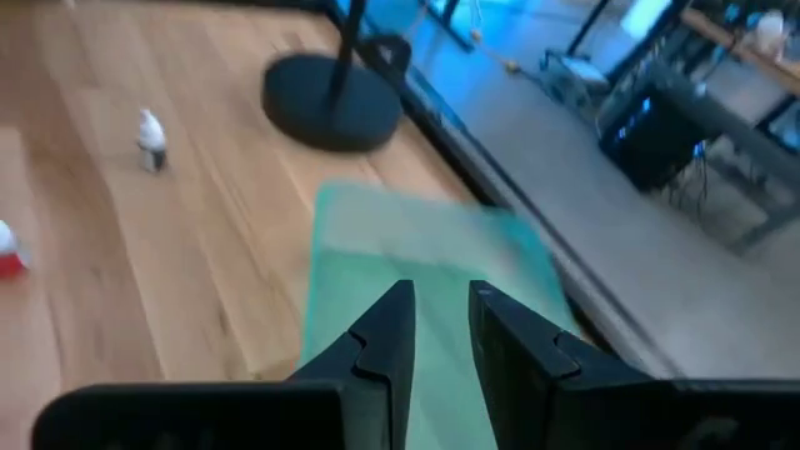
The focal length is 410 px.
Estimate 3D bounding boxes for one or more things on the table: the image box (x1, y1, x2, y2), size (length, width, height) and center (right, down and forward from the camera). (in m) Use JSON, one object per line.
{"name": "small white bottle", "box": [138, 109, 166, 172], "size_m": [0.018, 0.015, 0.043], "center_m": [-0.191, -0.062, 0.313]}

